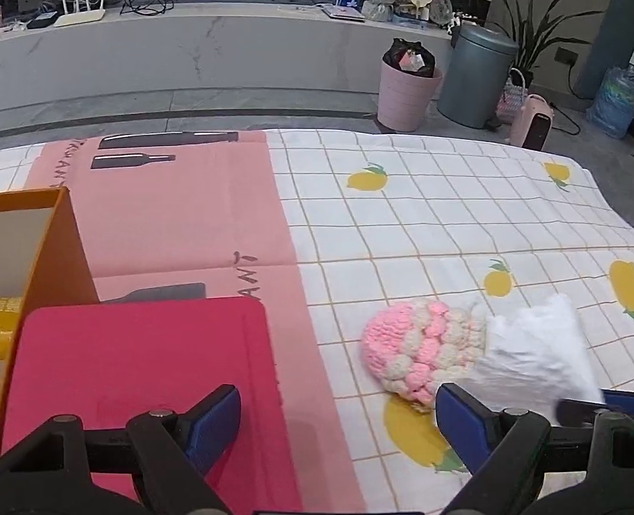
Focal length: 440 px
* **viewer distance to the pineapple-print cloth located at <454, 224>:** 45.2 cm
* **viewer distance to pixel <241, 171>:** 46.5 cm
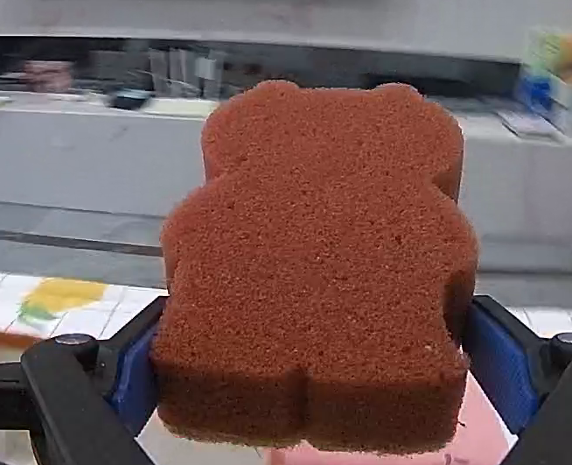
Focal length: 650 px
* **viewer distance to the bear-shaped brown sponge located at <317, 270>:** 12.3 cm
* **viewer distance to pixel <40, 287>:** 64.5 cm
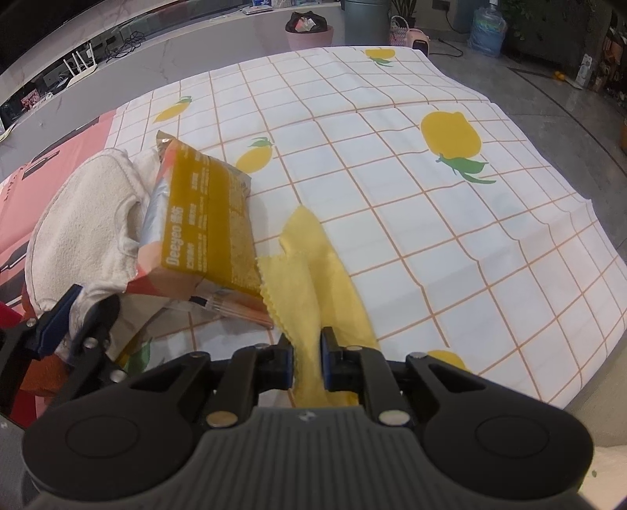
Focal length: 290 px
* **viewer distance to the orange packet located at <204, 220>:** 14.8 cm
* **viewer distance to the lemon-print tablecloth located at <431, 235>:** 19.7 cm
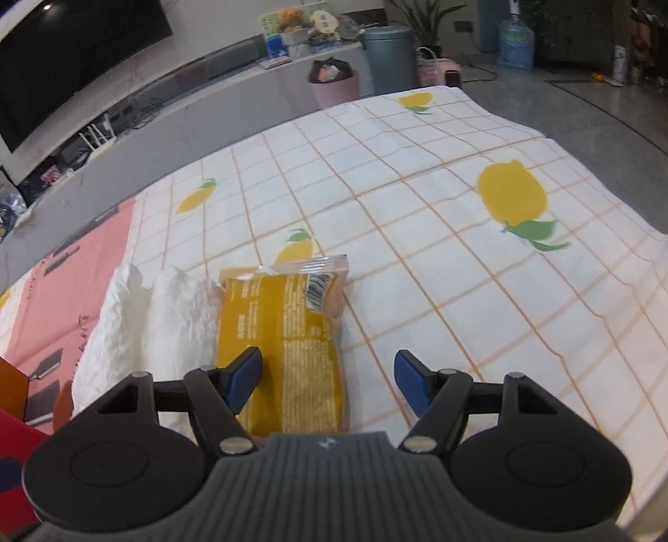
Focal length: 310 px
* **viewer distance to the grey bin located at <388, 58>:** 112.7 cm
* **viewer distance to the yellow packet located at <284, 350>:** 15.6 cm
